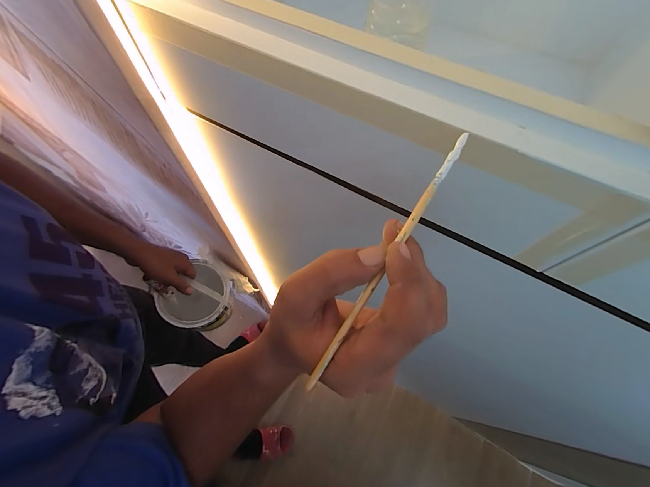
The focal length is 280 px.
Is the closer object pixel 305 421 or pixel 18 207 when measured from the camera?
pixel 18 207

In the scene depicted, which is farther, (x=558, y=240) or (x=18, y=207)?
(x=18, y=207)

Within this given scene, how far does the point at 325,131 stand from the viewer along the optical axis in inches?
9.88

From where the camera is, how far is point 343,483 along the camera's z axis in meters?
1.294

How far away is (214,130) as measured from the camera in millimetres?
481

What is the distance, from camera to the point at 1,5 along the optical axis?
0.289 m

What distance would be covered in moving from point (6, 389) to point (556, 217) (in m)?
0.407

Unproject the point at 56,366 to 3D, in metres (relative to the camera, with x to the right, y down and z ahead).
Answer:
(-0.224, 0.103, 0.235)

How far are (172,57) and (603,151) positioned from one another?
355 mm

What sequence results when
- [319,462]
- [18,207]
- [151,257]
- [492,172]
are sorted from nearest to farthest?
[492,172], [18,207], [151,257], [319,462]

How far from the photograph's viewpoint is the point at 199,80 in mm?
279

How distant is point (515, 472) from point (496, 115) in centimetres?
212.6

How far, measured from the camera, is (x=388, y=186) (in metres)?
0.260

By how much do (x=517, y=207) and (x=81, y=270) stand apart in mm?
423

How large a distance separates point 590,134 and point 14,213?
43.7cm

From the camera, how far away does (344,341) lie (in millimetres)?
153

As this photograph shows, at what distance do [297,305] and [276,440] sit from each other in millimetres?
1273

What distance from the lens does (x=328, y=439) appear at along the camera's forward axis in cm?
120.7

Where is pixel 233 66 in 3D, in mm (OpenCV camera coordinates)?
(-78, -152, 240)

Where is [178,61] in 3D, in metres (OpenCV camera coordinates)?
(-0.142, -0.177, 0.273)

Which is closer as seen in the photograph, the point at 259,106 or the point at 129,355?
the point at 259,106

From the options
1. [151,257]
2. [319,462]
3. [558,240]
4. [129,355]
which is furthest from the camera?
[319,462]

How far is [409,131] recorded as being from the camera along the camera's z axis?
204 mm
